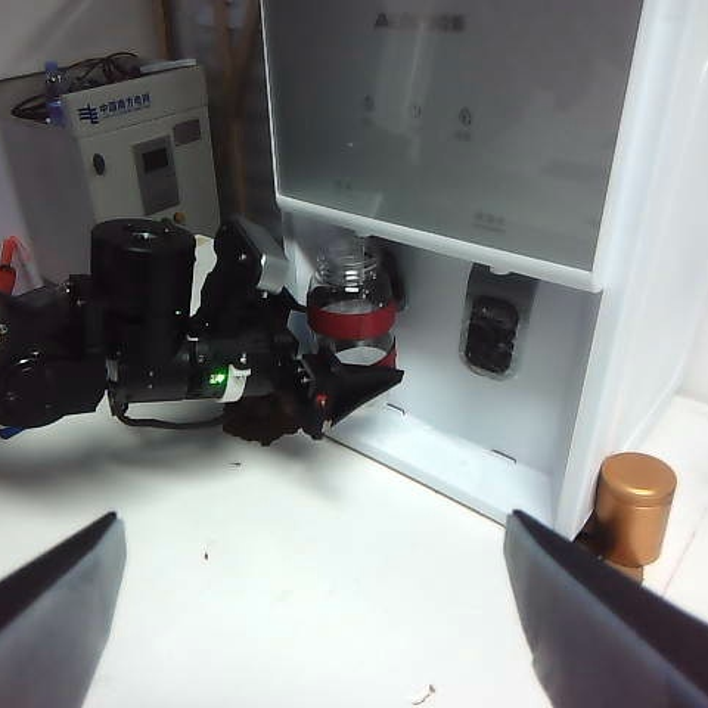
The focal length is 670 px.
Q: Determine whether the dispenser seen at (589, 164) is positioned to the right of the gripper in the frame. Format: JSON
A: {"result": true}
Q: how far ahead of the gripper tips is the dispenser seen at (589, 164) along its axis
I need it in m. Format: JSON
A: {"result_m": 0.271}
